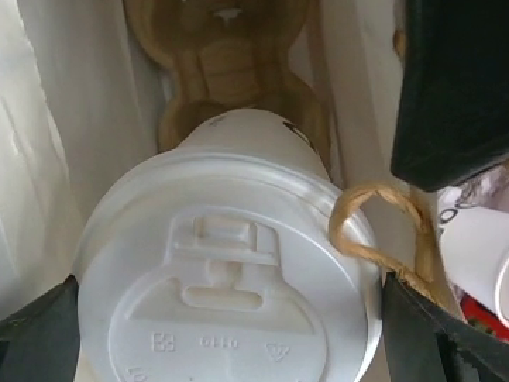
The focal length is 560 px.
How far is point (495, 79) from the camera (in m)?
0.10
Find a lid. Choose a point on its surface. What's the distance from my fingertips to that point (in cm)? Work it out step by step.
Where the fingertips would meet: pixel (232, 293), depth ≈ 14.9 cm
Lid: pixel (230, 329), depth ≈ 14.4 cm
Forward = object depth − fingertip depth = 14.4 − 14.9 = -0.5 cm
Right of the fingertips ≈ 0.0 cm
Down from the fingertips ≈ 0.9 cm
Distance = √(forward² + right² + down²) = √((-0.5)² + 0.0² + 0.9²) = 1.0 cm
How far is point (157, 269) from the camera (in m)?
0.14
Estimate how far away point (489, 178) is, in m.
0.52
